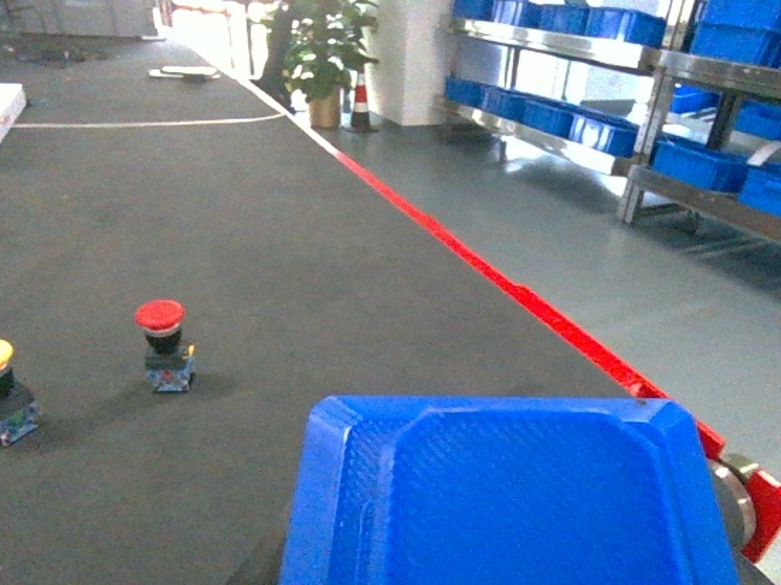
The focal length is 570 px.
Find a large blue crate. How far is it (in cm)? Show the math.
Location: (516, 538)
Opposite edges: (288, 538), (725, 538)
Span in pixels = 725 - 288 = 437 px
Physical span ≈ 4.9 cm
Distance = focal length * physical span / span in pixels = 570 * 4.9 / 437 = 6.4 cm
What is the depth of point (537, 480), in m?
0.07
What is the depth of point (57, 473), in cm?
42.0
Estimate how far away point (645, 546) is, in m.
0.06
